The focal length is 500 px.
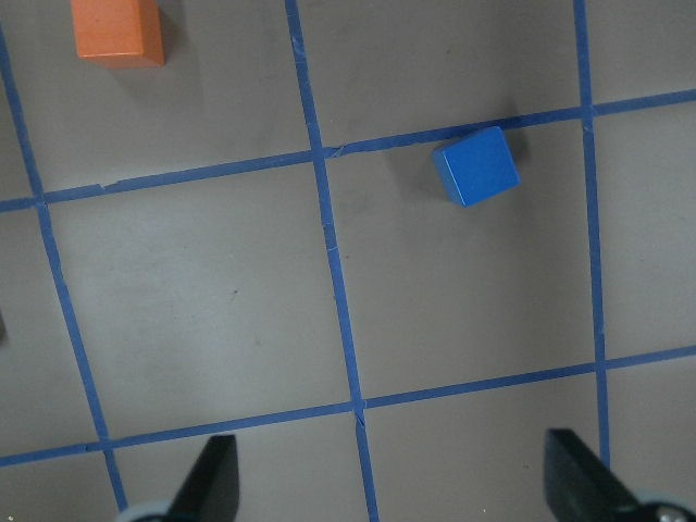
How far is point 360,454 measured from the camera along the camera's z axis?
0.50 metres

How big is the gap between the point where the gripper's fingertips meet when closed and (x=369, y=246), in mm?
306

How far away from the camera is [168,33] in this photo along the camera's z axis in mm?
417

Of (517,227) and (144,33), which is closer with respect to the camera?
(144,33)

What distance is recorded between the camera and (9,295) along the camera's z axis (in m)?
0.46

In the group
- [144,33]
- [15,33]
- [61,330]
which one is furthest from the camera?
[61,330]

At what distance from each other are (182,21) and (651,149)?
0.42 m

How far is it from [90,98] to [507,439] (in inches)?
19.58

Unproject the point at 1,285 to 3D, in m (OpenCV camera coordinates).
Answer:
(-0.319, 0.025, 0.453)

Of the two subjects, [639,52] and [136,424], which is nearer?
[639,52]

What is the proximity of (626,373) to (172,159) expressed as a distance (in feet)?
1.55

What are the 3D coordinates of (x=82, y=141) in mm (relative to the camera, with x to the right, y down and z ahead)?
(-234, -100, 431)

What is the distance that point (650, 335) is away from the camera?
1.589 ft

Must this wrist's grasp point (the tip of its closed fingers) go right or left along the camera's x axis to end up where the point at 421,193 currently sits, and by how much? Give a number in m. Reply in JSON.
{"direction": "right", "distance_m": 0.049}

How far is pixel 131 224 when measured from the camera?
44.6cm

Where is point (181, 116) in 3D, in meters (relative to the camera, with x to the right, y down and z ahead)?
(-0.149, -0.121, 0.430)

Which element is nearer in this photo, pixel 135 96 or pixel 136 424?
pixel 135 96

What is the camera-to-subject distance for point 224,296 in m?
0.46

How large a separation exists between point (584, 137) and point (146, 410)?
478 mm

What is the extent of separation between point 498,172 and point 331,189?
14.3 centimetres

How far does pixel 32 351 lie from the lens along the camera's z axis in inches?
18.33

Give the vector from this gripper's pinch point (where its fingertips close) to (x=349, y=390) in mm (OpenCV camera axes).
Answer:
(-16, 68, 325)

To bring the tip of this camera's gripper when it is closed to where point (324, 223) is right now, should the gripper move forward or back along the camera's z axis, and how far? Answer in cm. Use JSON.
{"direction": "forward", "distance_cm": 29.3}

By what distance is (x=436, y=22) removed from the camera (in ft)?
1.39

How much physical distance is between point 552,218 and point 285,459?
345 mm

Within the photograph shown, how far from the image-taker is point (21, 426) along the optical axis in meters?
0.48

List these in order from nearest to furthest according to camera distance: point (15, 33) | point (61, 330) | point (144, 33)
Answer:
1. point (144, 33)
2. point (15, 33)
3. point (61, 330)
